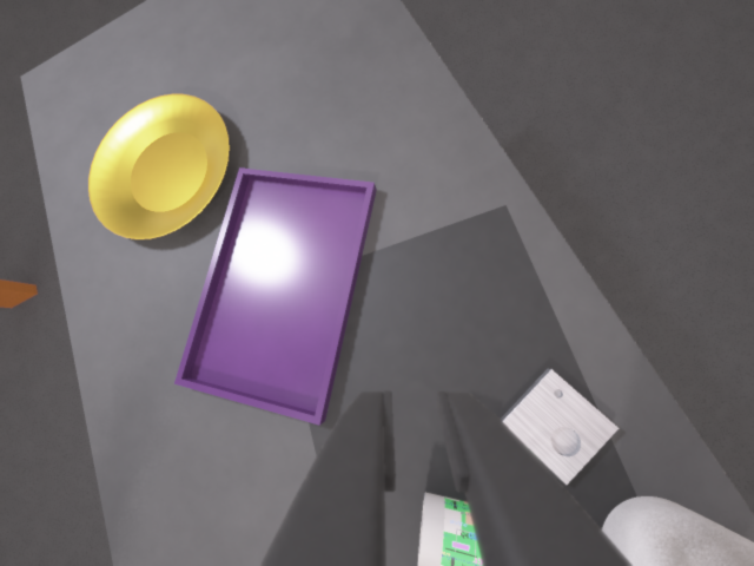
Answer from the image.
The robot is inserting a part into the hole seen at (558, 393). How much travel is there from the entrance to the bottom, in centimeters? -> roughly 0.4cm
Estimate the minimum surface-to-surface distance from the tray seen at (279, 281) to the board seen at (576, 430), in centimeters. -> roughly 15.2cm
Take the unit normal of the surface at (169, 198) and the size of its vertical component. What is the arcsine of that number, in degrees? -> roughly 90 degrees
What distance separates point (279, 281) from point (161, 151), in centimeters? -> roughly 24.0cm
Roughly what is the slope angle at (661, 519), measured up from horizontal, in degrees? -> roughly 85 degrees
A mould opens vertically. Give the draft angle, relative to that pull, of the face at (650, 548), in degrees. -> roughly 4 degrees
